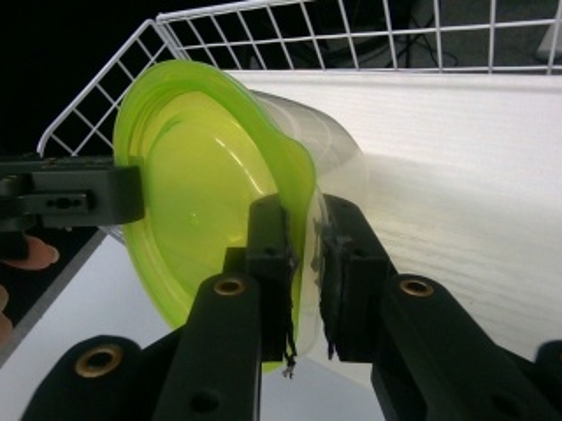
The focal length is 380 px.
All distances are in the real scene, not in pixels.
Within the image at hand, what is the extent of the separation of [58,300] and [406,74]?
529 mm

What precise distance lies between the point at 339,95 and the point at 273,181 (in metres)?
0.152

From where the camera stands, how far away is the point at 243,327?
60 mm

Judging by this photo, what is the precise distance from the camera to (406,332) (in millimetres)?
62

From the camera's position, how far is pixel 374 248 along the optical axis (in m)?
0.080

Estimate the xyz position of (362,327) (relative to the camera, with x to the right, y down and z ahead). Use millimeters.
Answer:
(17, 24, 80)

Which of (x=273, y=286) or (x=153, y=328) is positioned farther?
(x=153, y=328)

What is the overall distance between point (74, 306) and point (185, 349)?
53.3cm

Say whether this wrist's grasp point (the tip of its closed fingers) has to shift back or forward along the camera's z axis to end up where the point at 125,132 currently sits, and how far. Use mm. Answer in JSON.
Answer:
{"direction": "forward", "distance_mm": 39}

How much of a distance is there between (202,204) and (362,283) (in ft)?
0.284

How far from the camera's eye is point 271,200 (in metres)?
0.107

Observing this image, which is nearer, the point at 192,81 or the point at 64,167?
the point at 192,81

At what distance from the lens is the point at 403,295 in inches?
2.71

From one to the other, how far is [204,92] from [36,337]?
531mm

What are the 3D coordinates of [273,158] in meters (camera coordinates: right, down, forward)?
(-0.002, -0.014, 0.105)

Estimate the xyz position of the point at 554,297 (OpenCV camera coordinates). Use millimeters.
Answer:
(199, 63, 286)

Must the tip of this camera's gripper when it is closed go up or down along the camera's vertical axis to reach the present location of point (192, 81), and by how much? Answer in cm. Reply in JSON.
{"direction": "up", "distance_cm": 4.7}

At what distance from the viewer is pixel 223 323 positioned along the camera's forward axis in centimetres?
6.1

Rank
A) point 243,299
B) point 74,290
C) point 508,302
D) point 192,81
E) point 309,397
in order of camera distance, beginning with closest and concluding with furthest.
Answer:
1. point 243,299
2. point 192,81
3. point 508,302
4. point 309,397
5. point 74,290

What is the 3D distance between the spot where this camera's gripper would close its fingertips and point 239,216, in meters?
0.031

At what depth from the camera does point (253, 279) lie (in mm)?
72

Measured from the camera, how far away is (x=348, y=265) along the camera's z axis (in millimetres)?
76

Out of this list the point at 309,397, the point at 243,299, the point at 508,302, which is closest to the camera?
the point at 243,299

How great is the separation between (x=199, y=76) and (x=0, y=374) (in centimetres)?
56.6

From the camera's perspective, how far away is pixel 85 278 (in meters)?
0.527

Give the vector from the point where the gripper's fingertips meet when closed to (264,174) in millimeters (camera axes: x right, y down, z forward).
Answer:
(-9, -18, 9)

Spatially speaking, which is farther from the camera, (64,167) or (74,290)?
(74,290)
